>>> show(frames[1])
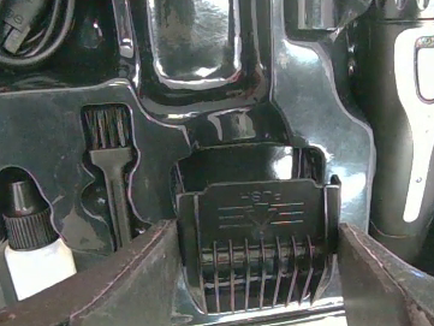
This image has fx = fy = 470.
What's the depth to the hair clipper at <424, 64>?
0.154 m

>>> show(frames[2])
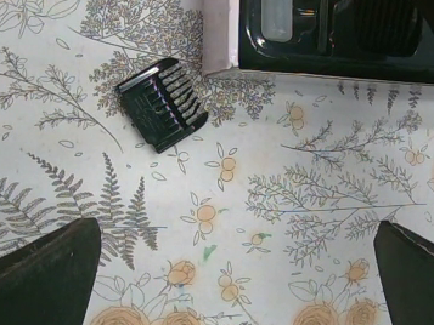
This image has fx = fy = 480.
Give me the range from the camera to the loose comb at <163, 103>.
0.298 m

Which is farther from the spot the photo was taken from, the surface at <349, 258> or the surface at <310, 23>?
the surface at <349, 258>

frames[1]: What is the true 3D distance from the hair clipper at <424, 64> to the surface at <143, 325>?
0.121 m

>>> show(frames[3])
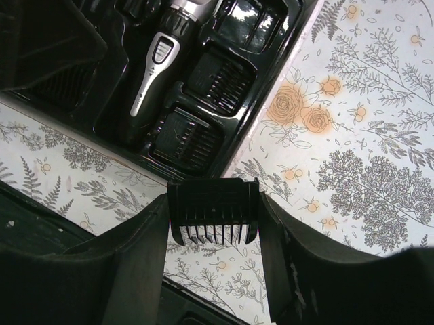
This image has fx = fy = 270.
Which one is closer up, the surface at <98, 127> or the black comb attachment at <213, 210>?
the black comb attachment at <213, 210>

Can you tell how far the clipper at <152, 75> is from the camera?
0.230 m

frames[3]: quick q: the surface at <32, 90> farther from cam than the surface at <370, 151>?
nope

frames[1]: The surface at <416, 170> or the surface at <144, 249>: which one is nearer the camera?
the surface at <144, 249>

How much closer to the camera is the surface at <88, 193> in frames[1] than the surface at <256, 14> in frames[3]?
0.073 m

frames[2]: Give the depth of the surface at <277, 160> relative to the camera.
0.336 m

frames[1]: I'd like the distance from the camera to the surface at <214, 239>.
0.142 m

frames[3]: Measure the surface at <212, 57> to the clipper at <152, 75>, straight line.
0.054 m

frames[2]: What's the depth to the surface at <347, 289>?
0.363 m

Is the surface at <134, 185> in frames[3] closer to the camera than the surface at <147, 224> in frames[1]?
nope

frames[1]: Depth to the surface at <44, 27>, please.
0.171 m

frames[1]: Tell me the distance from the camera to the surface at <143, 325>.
0.108 m

